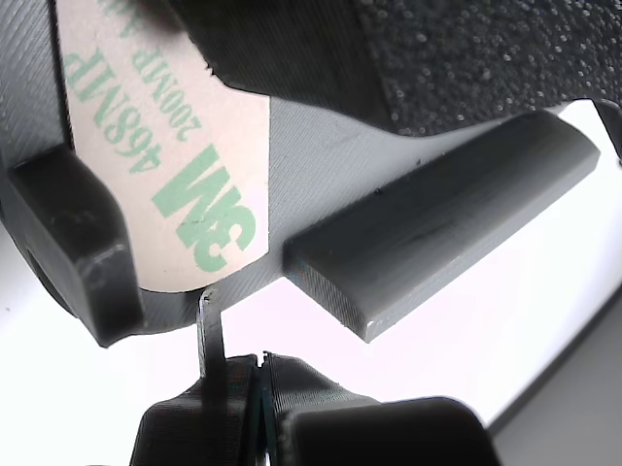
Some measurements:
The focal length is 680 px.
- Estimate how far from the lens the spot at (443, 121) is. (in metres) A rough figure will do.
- around 0.07 metres
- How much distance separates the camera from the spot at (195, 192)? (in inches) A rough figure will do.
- around 4 inches
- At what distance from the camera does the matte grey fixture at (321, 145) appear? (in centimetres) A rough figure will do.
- around 11 centimetres
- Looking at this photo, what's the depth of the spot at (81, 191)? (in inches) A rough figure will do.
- around 3 inches
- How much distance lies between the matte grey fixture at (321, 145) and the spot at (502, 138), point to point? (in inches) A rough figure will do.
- around 2 inches
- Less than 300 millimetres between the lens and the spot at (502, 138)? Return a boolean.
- true
